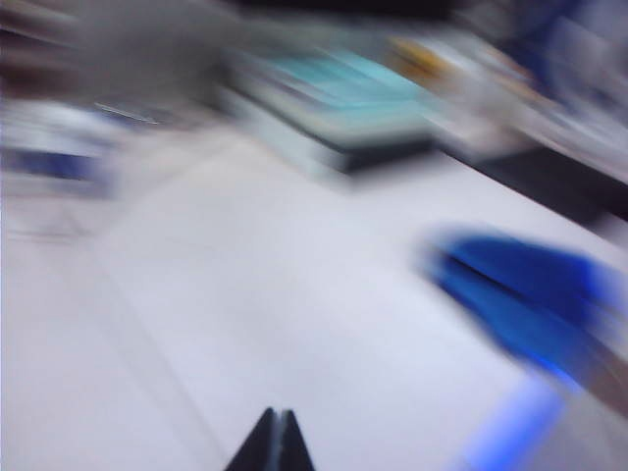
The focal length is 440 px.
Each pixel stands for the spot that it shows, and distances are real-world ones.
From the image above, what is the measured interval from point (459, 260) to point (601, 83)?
74.1cm

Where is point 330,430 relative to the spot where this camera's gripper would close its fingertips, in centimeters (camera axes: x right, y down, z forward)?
(1.5, 9.2, 20.6)

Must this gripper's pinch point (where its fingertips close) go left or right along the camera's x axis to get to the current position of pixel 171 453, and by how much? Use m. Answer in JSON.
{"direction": "left", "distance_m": 0.081}

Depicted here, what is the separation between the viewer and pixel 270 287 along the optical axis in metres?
0.41

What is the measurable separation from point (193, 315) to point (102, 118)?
1.078ft

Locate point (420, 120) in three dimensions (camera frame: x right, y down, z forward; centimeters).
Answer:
(16.3, -19.4, 74.1)

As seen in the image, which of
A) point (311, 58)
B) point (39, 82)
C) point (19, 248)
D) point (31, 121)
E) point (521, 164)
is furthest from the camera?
point (521, 164)

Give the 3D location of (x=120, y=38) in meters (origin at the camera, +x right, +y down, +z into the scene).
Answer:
(-0.271, -0.265, 0.600)

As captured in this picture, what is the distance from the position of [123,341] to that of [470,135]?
0.76 metres

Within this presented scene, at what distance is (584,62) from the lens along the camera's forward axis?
965mm

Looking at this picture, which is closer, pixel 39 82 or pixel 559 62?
pixel 39 82

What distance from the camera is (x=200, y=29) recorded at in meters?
0.66

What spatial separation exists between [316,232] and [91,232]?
0.22m

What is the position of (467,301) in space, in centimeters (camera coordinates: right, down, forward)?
(14.3, 6.4, 44.1)

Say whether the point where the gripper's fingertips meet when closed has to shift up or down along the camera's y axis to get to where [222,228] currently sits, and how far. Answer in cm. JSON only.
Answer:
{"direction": "up", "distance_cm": 4.7}

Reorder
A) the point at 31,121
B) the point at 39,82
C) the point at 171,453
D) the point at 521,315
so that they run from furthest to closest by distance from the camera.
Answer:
the point at 39,82 → the point at 31,121 → the point at 521,315 → the point at 171,453

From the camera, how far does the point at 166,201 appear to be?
1.594 feet

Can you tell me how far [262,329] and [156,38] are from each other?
0.48 m

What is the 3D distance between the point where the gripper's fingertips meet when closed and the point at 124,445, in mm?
220

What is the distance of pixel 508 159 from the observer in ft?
2.70

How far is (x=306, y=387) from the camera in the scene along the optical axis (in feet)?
1.07

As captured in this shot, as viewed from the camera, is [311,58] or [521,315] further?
[311,58]

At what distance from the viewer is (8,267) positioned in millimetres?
362

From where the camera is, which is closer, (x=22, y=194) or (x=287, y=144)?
(x=22, y=194)

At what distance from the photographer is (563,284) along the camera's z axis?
456mm

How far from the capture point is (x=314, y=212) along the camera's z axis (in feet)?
1.75

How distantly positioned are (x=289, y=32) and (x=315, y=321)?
50.7 cm
